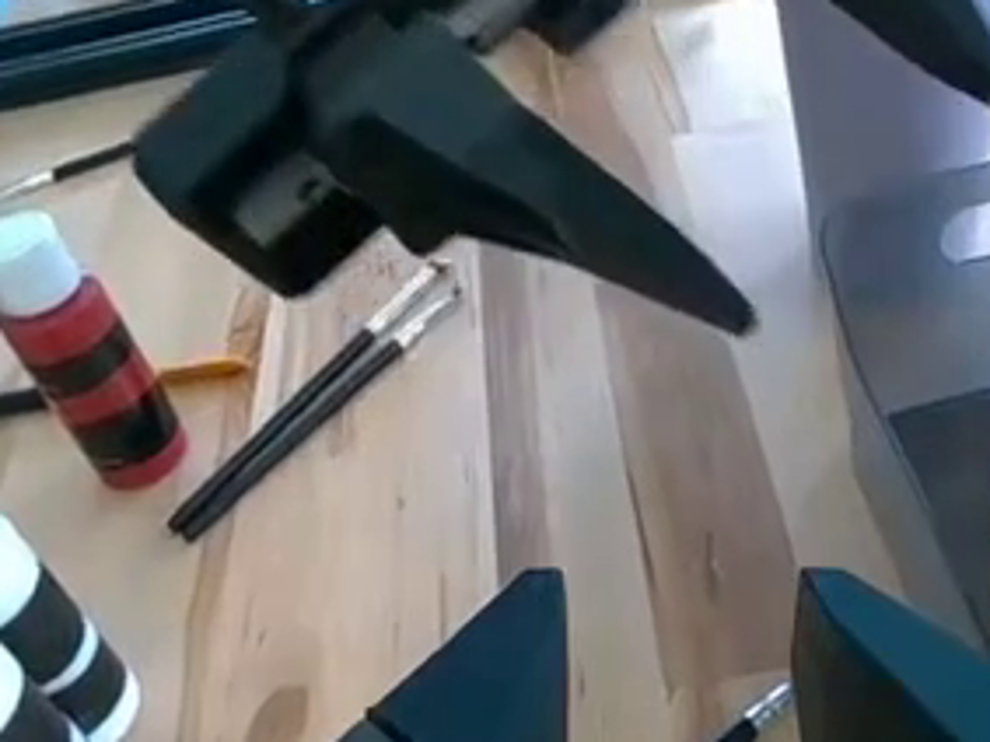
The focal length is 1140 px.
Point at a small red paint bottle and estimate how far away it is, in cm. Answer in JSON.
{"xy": [57, 313], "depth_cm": 34.4}
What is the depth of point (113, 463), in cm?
38.2
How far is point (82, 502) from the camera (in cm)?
39.3
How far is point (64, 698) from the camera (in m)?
0.297
